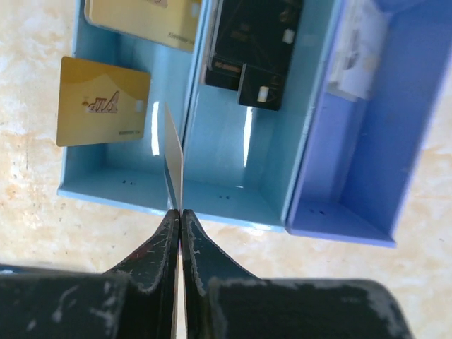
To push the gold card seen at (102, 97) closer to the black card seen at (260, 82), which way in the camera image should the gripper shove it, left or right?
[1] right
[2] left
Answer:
1
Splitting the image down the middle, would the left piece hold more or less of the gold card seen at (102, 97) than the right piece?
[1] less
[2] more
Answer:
2
